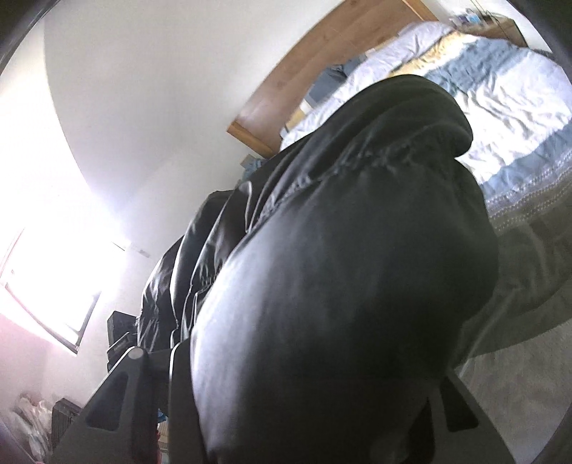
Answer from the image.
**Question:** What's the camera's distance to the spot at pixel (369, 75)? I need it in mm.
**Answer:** The depth is 842 millimetres.

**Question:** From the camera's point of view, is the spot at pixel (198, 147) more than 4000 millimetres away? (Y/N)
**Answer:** N.

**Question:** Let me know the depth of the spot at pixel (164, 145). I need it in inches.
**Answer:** That's 66.9 inches.

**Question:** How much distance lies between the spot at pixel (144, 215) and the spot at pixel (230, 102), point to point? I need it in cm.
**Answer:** 112.6 centimetres

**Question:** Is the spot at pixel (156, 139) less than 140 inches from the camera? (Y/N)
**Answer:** Y.

